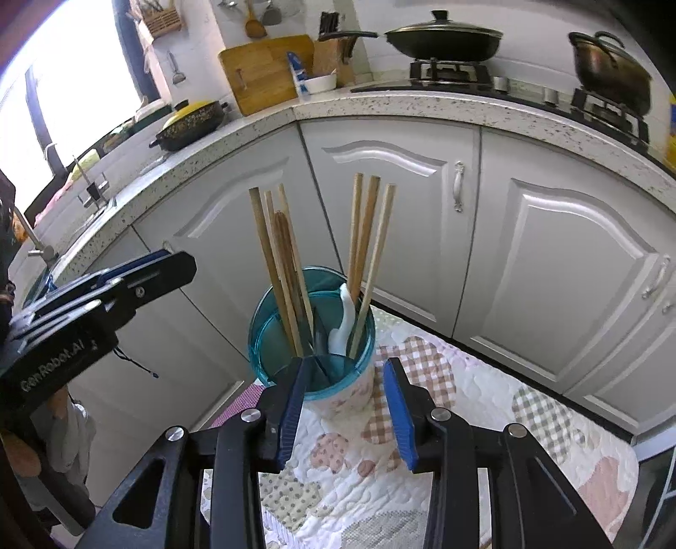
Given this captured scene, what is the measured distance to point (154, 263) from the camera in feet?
0.344

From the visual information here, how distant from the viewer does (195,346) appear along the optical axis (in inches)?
23.78

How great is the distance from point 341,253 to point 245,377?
534 millimetres

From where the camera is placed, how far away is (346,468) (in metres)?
0.249

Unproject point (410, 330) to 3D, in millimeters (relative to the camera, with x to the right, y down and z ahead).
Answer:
(94, 42, 347)

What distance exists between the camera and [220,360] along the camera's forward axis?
2.263 ft

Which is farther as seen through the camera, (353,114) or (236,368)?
(236,368)

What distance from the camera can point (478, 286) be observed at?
0.570m

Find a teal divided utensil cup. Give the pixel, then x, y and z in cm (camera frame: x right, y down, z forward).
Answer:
(271, 338), at (-7.2, 4.0, 25.9)

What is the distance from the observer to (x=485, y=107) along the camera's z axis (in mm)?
260

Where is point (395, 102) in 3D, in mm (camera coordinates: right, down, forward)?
(94, -343, 351)

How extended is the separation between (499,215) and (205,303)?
680mm

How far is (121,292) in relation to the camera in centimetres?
8.1

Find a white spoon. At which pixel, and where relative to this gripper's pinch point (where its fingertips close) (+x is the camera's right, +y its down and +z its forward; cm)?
[344, 321], offset (0.2, -1.7, 10.4)

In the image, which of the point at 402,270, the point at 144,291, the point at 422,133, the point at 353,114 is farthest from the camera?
the point at 402,270

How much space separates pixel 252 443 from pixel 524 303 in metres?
0.621

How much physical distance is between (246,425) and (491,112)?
1.459 feet

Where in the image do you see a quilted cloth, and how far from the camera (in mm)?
(486, 406), 255 mm

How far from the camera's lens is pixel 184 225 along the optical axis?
18.21 inches

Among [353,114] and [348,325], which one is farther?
[353,114]
